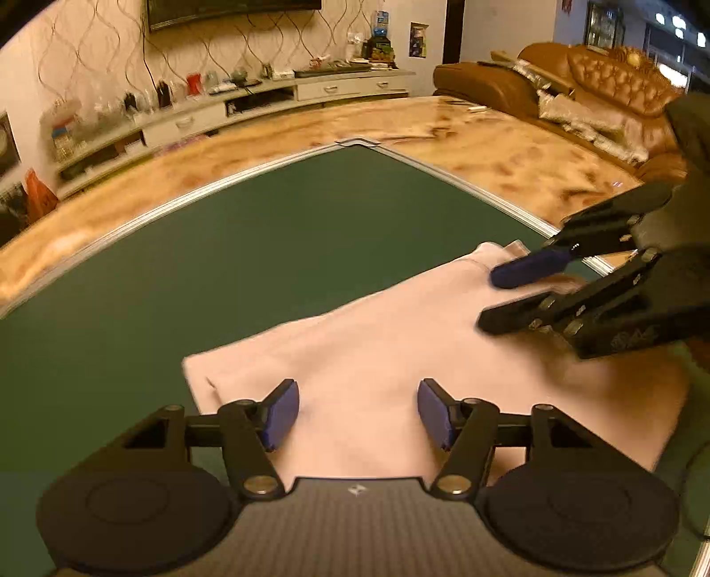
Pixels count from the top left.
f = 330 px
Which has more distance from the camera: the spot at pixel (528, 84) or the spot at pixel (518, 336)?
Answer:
spot at pixel (528, 84)
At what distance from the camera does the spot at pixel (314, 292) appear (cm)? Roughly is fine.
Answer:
23
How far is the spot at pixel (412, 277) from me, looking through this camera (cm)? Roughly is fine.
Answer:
24
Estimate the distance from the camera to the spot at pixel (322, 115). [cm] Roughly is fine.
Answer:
60
